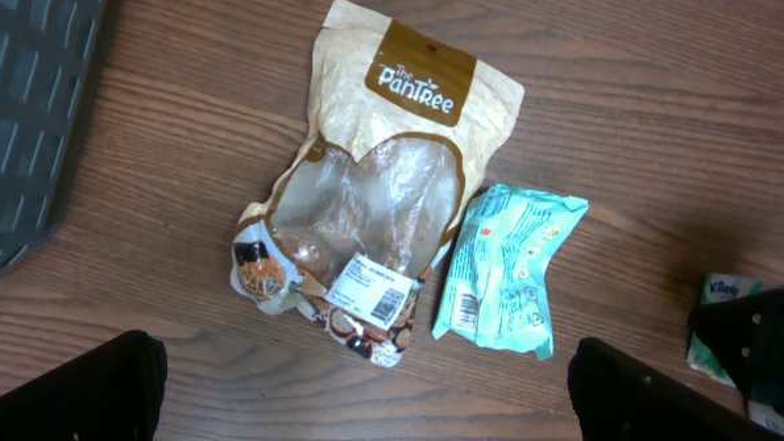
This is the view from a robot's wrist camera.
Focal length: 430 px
Give the straight-line distance between the teal packet at (518, 224) and the tool tip.
Answer: about 219 millimetres
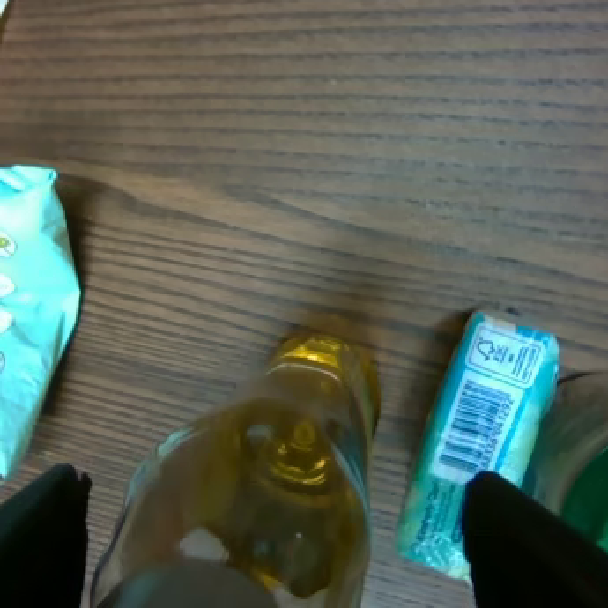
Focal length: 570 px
Give the straight-line distance between the teal packet at (497, 386) and the tool tip.
Answer: about 83 millimetres
